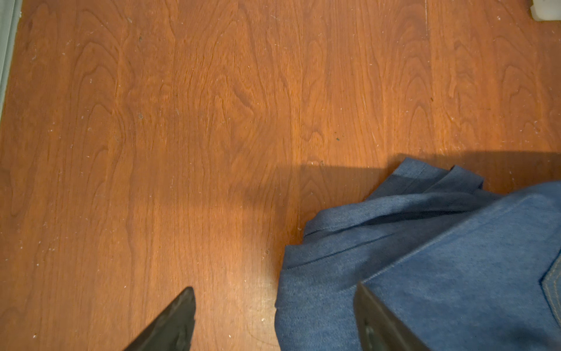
what depth is the point at column 155, row 266 at
Answer: About 21.4 cm
Taking depth into account, what's the distance between the point at column 79, row 150 and the point at column 245, row 59?
Answer: About 21.5 cm
Report the point-to-point distance between the point at column 240, row 310 and the point at column 155, row 266.
Answer: About 10.3 cm
Looking at this photo, what's the depth of the point at column 245, row 59?
Answer: About 24.3 cm
The point at column 215, row 151 — depth?
Answer: About 23.0 cm
Please report the distance between the lens and the point at column 226, row 85.
Answer: About 23.9 cm
I want to know how far the point at column 79, row 150 is from the camera.
Answer: About 22.3 cm
Find out if the point at column 240, row 310 is farther than 10 cm from the camera
Reply YES or NO.
Answer: YES
